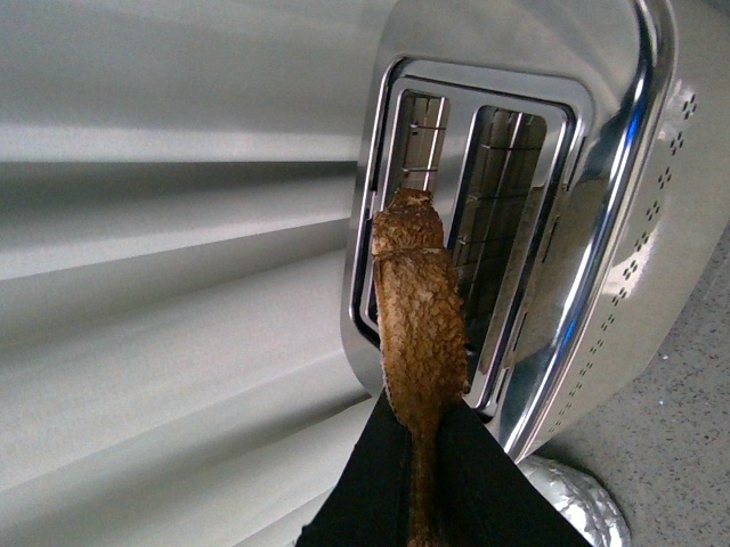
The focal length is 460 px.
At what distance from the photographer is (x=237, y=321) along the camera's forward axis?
0.319 metres

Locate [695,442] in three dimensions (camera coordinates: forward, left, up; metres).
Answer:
(0.319, -0.233, -0.116)

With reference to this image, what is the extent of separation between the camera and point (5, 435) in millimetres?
248

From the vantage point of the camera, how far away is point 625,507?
36.8 centimetres

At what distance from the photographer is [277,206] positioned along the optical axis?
0.314 metres

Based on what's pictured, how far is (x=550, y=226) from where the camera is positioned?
182mm

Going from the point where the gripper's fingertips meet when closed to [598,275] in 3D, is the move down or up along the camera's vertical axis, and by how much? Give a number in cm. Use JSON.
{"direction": "up", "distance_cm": 2.4}

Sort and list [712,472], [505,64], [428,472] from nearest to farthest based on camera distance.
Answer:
[428,472]
[505,64]
[712,472]

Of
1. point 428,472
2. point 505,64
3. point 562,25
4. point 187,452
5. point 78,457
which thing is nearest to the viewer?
point 428,472

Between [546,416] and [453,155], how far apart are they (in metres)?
0.132

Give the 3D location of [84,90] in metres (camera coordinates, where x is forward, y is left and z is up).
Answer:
(0.234, 0.146, 0.098)

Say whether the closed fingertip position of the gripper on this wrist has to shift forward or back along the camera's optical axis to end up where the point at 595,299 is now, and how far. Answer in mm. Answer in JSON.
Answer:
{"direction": "forward", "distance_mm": 85}

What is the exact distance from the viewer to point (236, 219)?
296 mm

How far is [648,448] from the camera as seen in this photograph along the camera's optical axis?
1.130ft

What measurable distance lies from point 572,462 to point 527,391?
249 millimetres

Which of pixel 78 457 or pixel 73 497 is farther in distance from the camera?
pixel 73 497

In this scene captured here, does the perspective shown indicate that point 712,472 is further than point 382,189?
Yes

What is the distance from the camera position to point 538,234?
186mm

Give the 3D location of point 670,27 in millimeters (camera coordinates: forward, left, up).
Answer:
(147, -100, 82)

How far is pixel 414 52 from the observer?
22.4 centimetres

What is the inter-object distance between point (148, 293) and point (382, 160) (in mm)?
177

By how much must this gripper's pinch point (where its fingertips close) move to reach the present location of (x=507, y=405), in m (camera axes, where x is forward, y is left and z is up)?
(0.115, -0.059, -0.038)

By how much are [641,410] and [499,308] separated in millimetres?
221

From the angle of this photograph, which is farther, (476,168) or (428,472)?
(476,168)

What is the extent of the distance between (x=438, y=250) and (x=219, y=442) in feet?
1.279

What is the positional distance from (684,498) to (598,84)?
0.325 meters

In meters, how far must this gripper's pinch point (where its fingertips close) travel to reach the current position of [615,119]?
0.126
